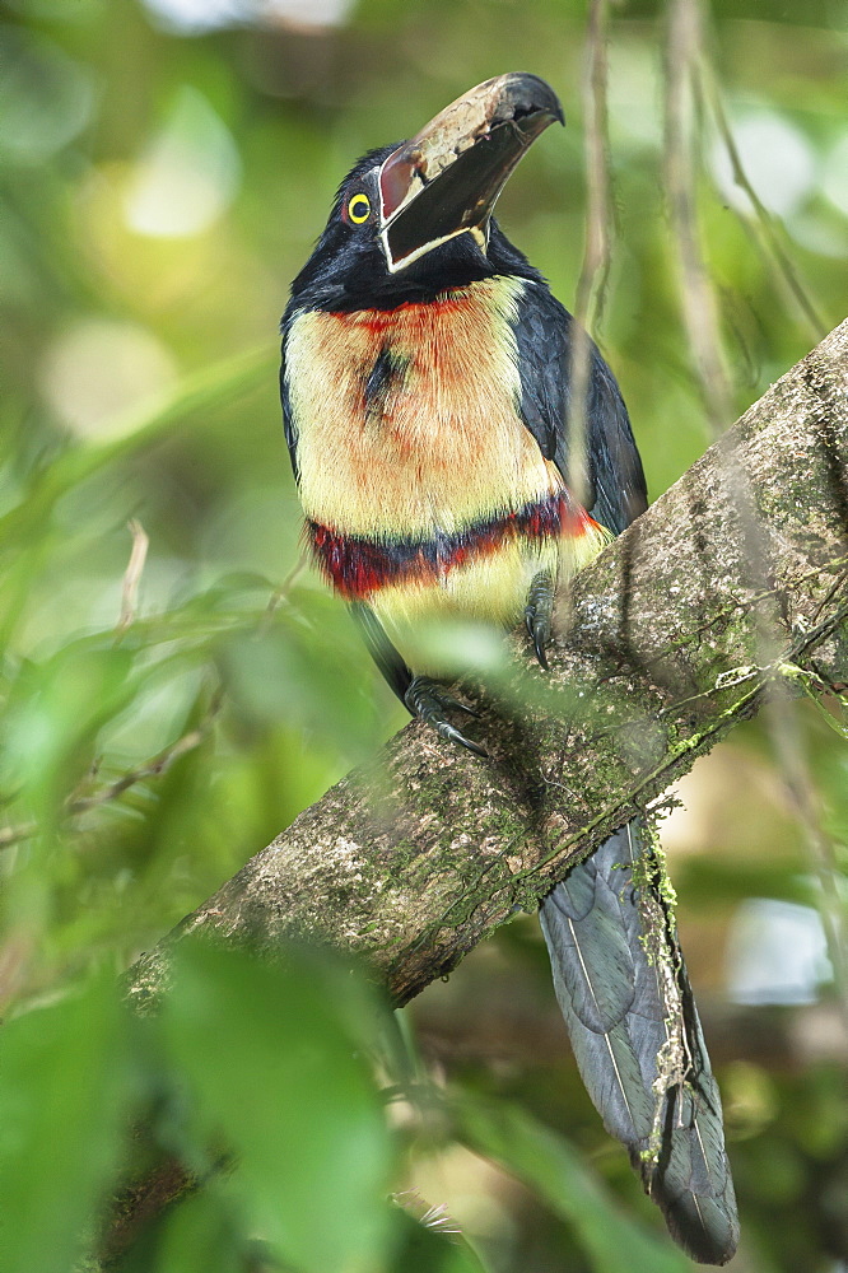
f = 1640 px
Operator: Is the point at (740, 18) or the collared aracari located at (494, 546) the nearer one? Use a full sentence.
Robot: Measured from the camera, the closer of the point at (740, 18) and the collared aracari located at (494, 546) is the collared aracari located at (494, 546).
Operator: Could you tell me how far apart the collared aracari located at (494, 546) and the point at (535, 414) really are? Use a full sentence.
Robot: As the crow flies, the collared aracari located at (494, 546) to the point at (535, 414) is 44mm.
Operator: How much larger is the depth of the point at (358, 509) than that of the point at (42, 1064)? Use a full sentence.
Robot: The front-to-back separation from the point at (42, 1064) back to the point at (358, 509) is 185mm.
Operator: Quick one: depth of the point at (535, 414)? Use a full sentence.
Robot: Relative to the camera, the point at (535, 414) sits at a depth of 514mm.
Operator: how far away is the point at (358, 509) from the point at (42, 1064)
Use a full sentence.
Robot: The straight-line distance between the point at (42, 1064) and the point at (358, 509) is 232mm.
